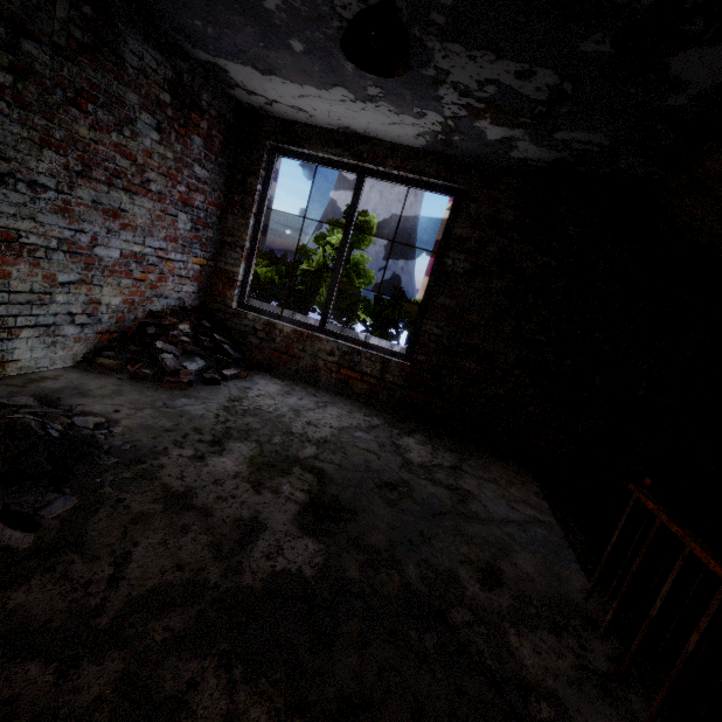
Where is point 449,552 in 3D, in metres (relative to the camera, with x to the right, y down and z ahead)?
(0.58, 1.26, 2.46)

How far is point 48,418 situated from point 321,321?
10.3ft

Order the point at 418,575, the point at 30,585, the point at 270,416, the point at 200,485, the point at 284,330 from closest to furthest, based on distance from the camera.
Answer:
the point at 30,585 < the point at 418,575 < the point at 200,485 < the point at 270,416 < the point at 284,330

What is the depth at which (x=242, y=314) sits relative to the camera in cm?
522

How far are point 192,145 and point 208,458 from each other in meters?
3.53

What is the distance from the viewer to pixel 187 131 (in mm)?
4062

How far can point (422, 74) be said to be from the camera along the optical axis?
3.00m

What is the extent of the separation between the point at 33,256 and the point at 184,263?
5.76 feet

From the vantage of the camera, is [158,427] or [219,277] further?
[219,277]

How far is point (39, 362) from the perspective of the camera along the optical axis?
3277 millimetres

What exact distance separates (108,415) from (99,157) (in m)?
2.23

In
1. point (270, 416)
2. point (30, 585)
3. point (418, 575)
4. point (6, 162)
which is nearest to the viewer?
point (30, 585)

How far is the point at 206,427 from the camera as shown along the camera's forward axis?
317 centimetres

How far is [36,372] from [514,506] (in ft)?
14.4

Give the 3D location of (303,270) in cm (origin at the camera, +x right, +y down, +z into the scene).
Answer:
(-347, -540, 2248)

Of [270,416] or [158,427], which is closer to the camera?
[158,427]

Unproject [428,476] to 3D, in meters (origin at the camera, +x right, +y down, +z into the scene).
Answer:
(0.62, 1.07, 3.46)

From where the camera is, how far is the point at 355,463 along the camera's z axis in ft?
10.8

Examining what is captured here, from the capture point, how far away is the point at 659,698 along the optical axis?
63.6 inches

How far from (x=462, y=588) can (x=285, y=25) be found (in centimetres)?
412

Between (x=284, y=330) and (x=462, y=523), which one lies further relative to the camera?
(x=284, y=330)

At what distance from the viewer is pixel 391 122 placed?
398 centimetres

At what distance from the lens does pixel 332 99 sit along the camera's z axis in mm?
3871
